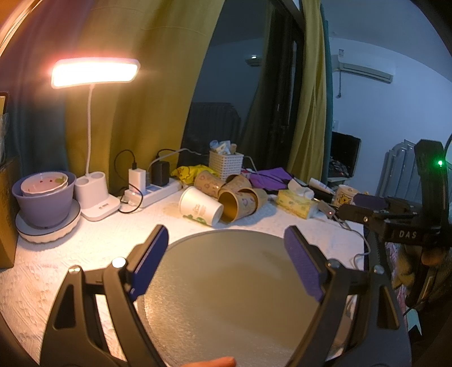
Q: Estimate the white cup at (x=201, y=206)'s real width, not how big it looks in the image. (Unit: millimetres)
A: 62 millimetres.
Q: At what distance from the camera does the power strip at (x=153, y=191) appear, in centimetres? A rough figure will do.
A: 42 centimetres.
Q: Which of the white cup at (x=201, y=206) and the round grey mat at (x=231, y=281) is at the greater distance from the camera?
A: The white cup.
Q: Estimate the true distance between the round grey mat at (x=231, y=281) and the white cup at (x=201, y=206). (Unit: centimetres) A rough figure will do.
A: 17 centimetres.
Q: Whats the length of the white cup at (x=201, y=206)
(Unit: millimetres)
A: 95 millimetres.
